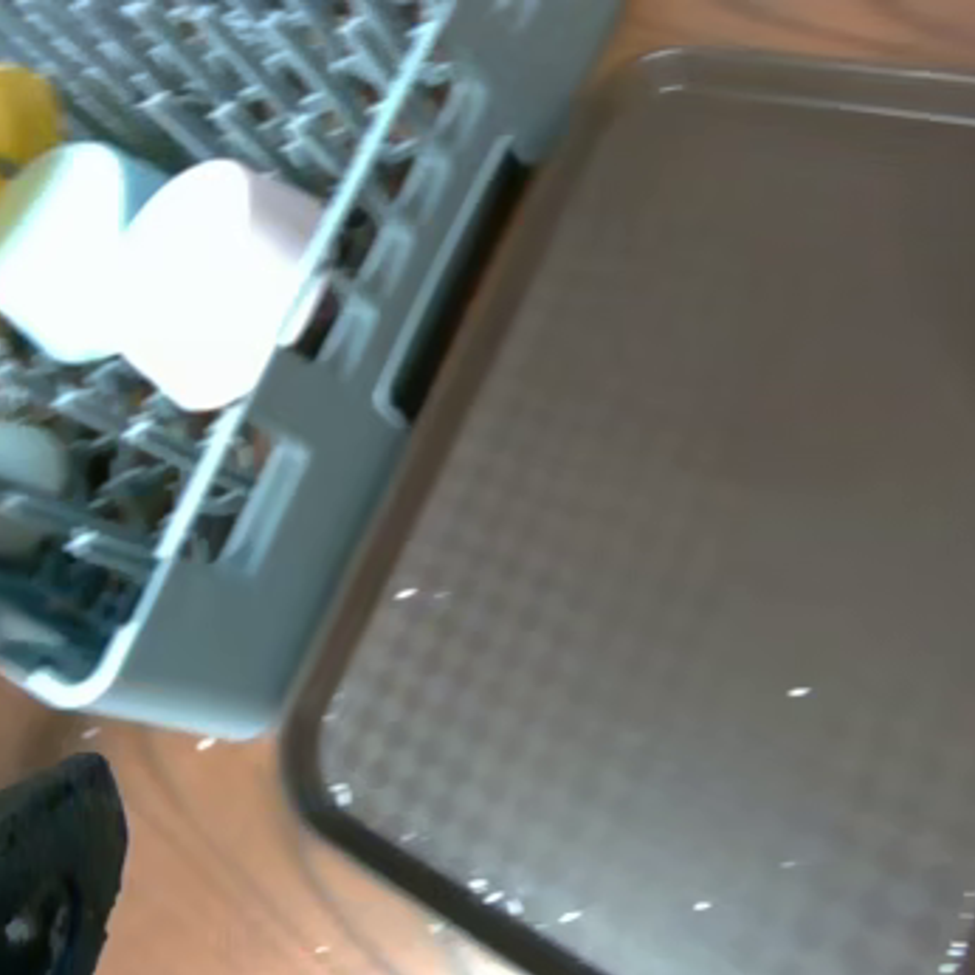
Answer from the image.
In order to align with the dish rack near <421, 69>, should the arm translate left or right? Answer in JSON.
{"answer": "left"}
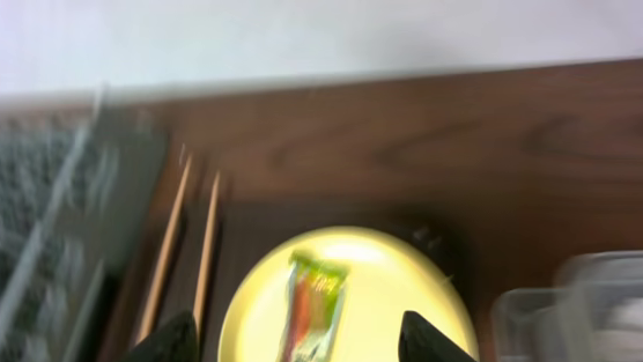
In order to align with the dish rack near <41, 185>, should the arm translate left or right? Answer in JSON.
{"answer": "left"}
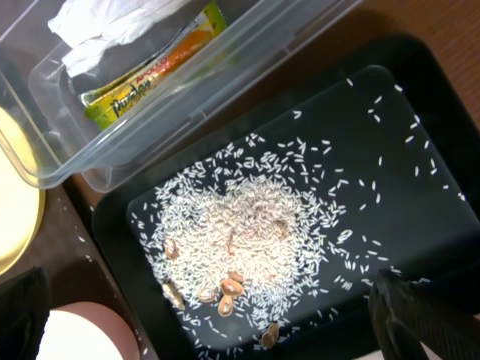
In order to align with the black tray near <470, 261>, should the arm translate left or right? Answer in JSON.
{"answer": "right"}
